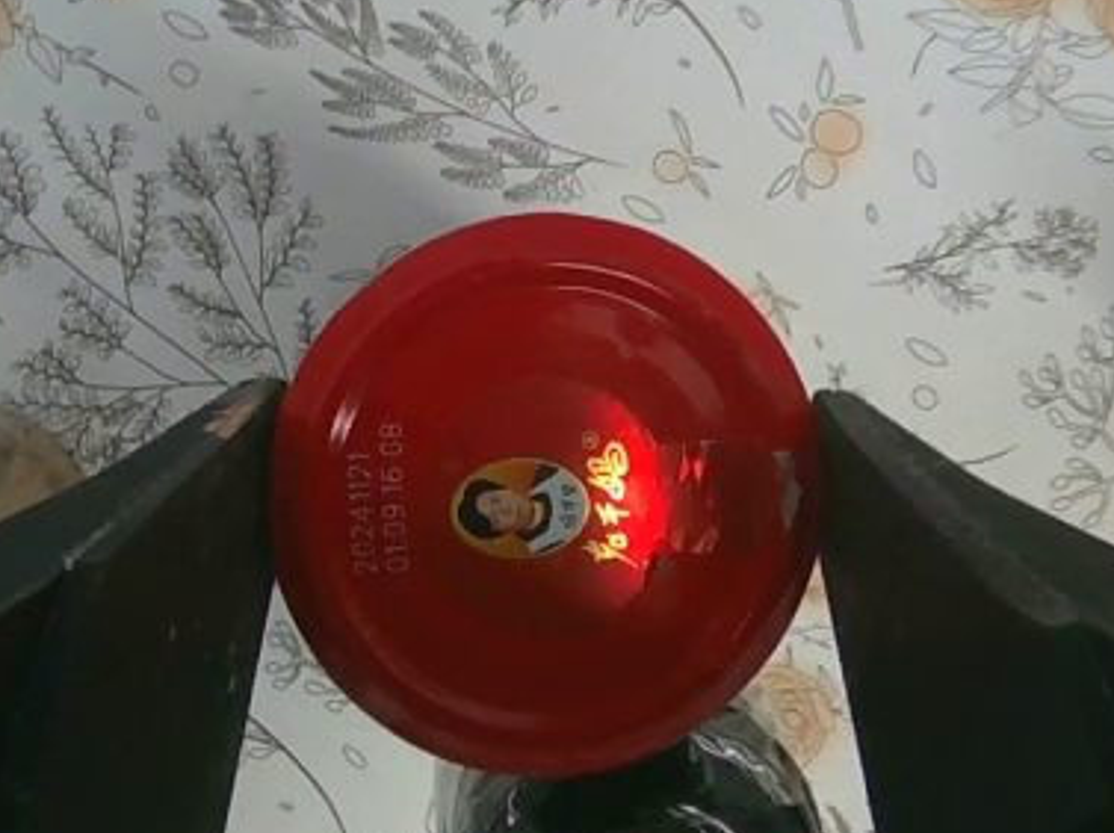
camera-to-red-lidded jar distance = 13.0 centimeters.
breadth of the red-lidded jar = 6.2 centimeters.
